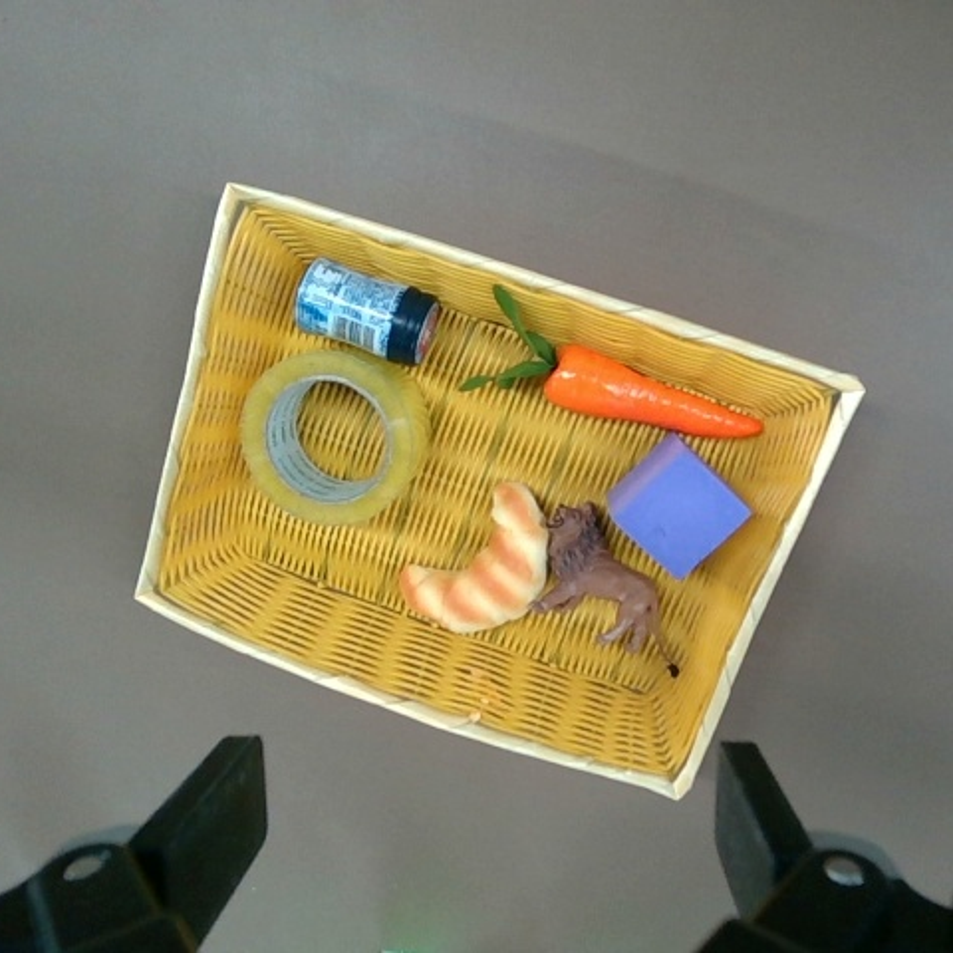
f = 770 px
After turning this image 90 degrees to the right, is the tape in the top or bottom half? Top.
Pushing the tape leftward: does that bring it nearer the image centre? No.
